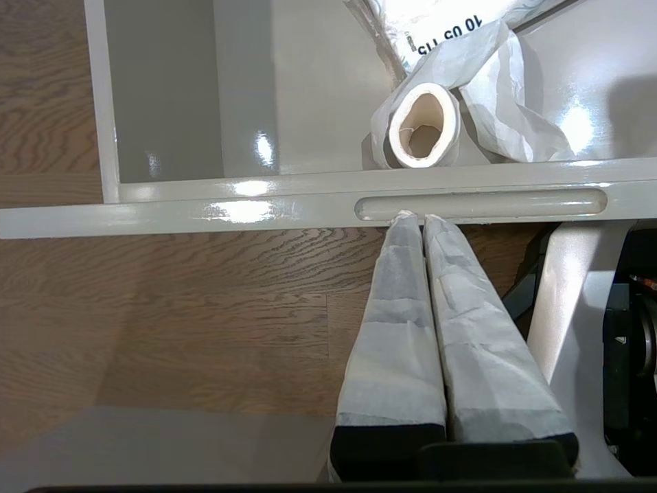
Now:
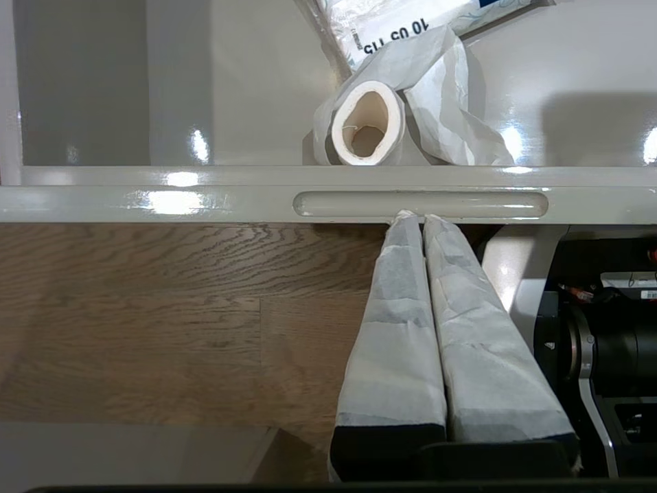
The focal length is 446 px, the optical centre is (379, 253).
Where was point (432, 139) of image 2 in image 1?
[489, 134]
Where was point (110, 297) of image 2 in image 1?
[191, 295]
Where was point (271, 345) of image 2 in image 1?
[338, 339]
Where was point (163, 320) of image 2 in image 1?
[238, 315]
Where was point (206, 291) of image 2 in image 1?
[276, 288]
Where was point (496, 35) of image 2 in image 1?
[553, 23]
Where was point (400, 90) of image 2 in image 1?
[455, 88]
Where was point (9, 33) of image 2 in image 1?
[105, 68]
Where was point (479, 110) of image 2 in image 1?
[537, 102]
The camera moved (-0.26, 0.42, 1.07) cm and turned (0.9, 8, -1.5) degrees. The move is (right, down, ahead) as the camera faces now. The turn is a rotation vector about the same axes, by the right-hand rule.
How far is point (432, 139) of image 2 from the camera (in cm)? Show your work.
In image 1: (489, 134)
Lens distortion: small
Corrected for the turn = (489, 134) rotated by (-0.9, -8, 1.5) degrees = (427, 146)
Shift in y = 146 - 139 = 7 px, too small to triangulate
Depth by eye ~ 39.7 cm
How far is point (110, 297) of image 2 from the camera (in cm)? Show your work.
In image 1: (191, 295)
Lens distortion: small
Corrected for the turn = (191, 295) rotated by (-0.9, -8, 1.5) degrees = (111, 299)
Shift in y = 299 - 297 = 2 px, too small to triangulate
Depth by eye ~ 84.0 cm
